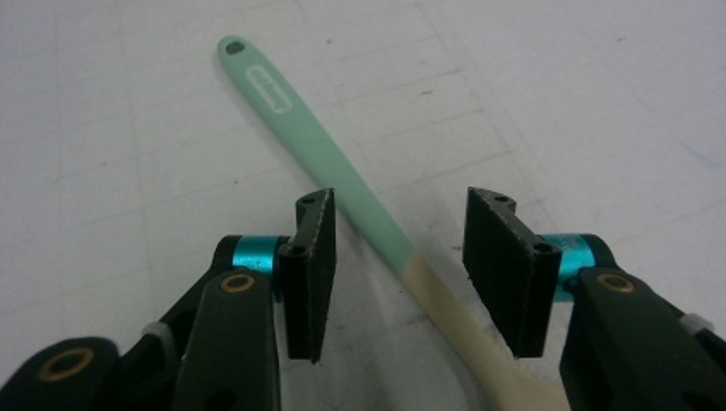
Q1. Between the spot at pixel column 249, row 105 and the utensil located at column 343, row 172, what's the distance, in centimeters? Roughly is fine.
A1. 5 cm.

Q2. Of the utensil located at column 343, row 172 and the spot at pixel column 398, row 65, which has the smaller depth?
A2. The utensil located at column 343, row 172.

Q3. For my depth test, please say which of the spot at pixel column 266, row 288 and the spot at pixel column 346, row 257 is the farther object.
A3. The spot at pixel column 346, row 257.

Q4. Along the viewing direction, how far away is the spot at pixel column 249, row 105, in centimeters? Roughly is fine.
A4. 13 cm.

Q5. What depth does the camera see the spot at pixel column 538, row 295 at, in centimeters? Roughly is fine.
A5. 7 cm.

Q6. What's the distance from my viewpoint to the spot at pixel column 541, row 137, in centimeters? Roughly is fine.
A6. 13 cm.

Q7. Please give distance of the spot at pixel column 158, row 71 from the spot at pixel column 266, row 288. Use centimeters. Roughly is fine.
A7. 12 cm.

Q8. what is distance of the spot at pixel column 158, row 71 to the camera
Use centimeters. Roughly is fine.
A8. 14 cm.

